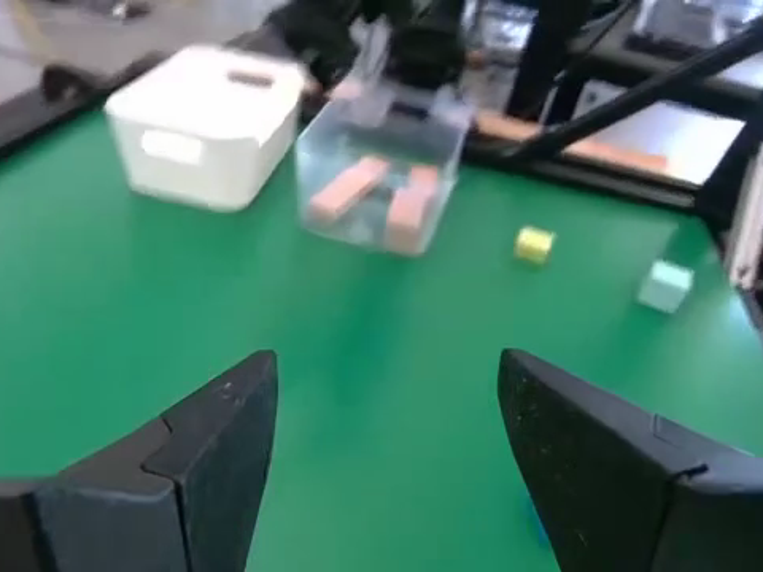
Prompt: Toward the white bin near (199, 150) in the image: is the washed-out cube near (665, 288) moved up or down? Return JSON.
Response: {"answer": "up"}

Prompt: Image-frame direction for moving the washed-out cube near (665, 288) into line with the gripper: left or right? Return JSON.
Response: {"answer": "left"}

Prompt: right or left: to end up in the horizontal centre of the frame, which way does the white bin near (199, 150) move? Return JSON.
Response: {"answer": "right"}

